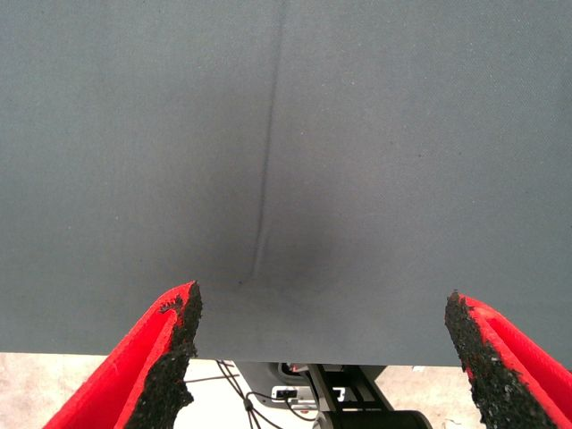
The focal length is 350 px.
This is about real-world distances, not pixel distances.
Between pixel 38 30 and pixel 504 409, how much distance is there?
23.9cm

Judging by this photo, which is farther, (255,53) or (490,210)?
(490,210)

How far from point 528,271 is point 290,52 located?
23.0 centimetres

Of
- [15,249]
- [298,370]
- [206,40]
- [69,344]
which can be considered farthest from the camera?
[298,370]

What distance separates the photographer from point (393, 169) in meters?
0.218

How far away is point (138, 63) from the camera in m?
0.182

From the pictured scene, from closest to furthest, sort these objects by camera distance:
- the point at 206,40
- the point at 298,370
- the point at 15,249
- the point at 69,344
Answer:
1. the point at 206,40
2. the point at 15,249
3. the point at 69,344
4. the point at 298,370

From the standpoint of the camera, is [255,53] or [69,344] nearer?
[255,53]

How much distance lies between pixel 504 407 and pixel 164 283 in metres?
0.196

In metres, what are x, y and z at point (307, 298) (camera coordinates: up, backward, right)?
(-0.054, -0.239, 0.010)

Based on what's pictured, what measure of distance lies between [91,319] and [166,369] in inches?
7.38

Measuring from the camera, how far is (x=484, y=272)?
252 millimetres

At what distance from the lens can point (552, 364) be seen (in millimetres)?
71

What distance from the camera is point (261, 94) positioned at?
19.4cm

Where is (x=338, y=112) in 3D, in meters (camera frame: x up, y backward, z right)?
(0.062, -0.203, 0.027)

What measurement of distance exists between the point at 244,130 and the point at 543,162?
0.198 metres

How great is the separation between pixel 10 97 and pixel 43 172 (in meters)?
0.040

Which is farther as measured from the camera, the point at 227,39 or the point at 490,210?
the point at 490,210

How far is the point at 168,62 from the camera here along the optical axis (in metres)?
0.183

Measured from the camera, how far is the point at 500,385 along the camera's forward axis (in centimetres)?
7.3

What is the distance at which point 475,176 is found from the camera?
0.227 meters

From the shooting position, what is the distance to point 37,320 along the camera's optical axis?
220 millimetres

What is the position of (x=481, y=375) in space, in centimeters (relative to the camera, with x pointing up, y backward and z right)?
(-3.7, -8.1, 4.4)
